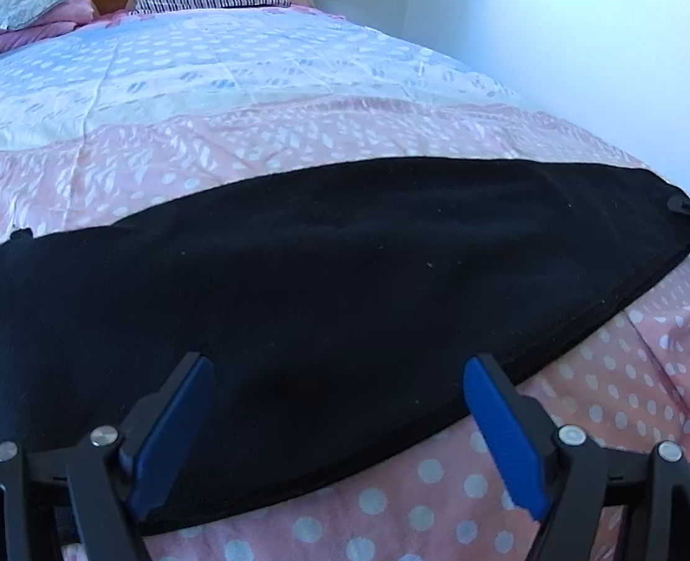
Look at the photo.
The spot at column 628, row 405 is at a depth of 15.5cm.
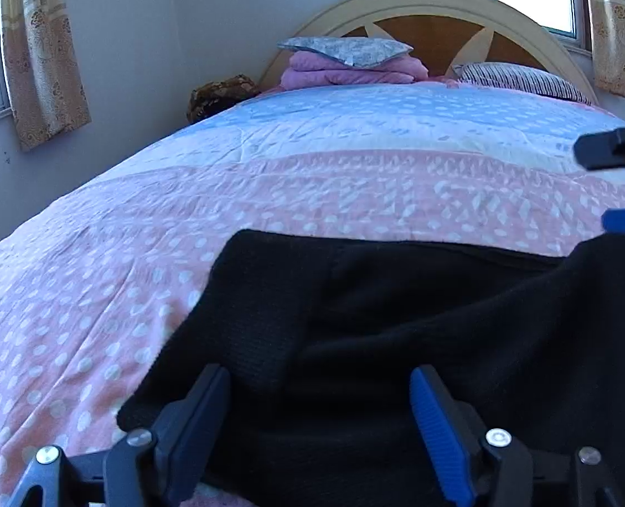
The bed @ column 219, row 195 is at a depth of 29.6cm.
